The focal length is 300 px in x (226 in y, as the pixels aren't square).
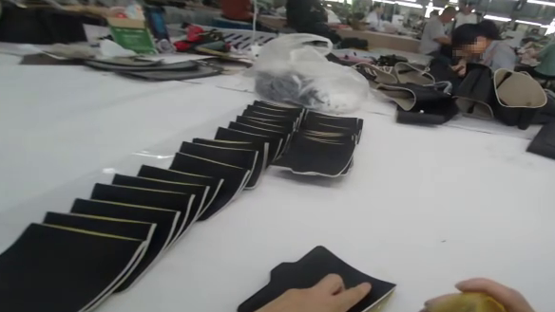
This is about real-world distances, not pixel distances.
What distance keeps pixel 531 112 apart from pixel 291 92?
0.761 meters

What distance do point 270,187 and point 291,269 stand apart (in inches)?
8.81

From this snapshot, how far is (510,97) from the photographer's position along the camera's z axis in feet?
2.904

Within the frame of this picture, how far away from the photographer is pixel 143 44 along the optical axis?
152.4 cm

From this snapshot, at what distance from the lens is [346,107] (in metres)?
0.889

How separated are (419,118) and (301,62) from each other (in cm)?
38.3

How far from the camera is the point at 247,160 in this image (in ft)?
1.747

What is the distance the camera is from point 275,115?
738 mm

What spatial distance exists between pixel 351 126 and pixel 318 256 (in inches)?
17.52

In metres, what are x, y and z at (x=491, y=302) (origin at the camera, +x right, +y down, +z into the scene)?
(0.146, 0.140, 0.164)

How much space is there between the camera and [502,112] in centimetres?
81.4

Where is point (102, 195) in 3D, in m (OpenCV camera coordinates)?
(-0.203, 0.069, 0.463)

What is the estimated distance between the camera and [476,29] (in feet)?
5.177

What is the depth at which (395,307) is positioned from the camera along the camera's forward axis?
283mm

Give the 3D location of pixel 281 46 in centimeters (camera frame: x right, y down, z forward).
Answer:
(2.2, -38.2, 87.1)

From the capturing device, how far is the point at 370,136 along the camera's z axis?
714mm
